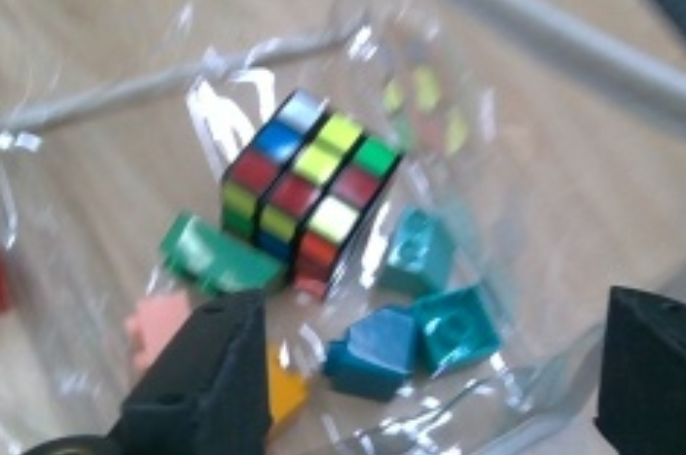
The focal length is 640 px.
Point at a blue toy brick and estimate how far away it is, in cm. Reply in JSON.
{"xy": [372, 357], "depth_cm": 25.9}
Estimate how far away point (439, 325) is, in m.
0.280
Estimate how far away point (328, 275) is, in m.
0.270
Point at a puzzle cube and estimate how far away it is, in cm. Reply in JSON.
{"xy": [307, 179], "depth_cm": 25.4}
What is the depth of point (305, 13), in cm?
36.4
